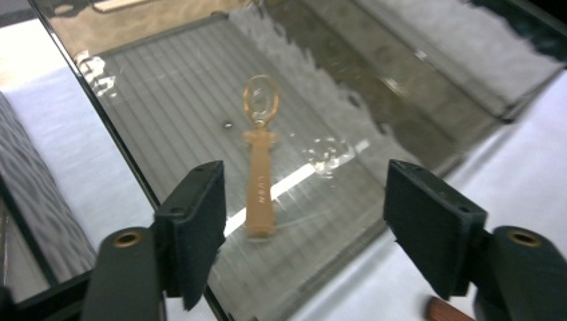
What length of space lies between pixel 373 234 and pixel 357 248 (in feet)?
0.055

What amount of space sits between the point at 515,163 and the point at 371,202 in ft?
0.526

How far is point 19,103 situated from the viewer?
0.214 metres

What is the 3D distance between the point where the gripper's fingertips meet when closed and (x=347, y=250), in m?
0.110

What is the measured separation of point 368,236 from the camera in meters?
0.210

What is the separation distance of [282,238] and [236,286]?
0.139ft

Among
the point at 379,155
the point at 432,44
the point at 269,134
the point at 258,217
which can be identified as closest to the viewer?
the point at 258,217

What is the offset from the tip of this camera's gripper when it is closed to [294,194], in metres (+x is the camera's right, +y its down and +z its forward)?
(-0.001, 0.017, 0.101)

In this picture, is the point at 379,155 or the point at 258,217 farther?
the point at 379,155

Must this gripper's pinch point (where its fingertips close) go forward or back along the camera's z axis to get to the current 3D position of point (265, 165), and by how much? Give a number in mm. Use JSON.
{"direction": "forward", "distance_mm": 92}

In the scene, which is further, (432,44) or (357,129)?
(432,44)

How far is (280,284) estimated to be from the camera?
0.183 metres

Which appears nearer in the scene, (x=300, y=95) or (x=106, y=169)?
(x=106, y=169)

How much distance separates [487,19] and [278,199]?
0.278 m

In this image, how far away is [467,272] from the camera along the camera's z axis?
71 mm

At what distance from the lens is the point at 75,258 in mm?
134

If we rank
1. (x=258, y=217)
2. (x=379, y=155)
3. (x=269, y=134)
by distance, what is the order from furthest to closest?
1. (x=379, y=155)
2. (x=269, y=134)
3. (x=258, y=217)

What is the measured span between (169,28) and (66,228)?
8.08 inches

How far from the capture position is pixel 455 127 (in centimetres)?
20.8

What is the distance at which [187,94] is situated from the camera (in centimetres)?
24.3

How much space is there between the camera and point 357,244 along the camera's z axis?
20.6cm

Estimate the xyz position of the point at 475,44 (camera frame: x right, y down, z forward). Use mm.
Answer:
(203, -123, 304)

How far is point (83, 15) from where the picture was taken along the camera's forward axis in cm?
22.5

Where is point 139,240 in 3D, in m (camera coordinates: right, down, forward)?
(-0.032, 0.018, 0.065)

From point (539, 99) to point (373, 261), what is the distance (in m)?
0.290

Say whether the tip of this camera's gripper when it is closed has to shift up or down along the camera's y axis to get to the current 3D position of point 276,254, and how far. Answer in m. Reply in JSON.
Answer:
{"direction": "down", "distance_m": 0.054}

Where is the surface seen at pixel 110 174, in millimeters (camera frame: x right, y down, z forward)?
(-120, 9, 201)
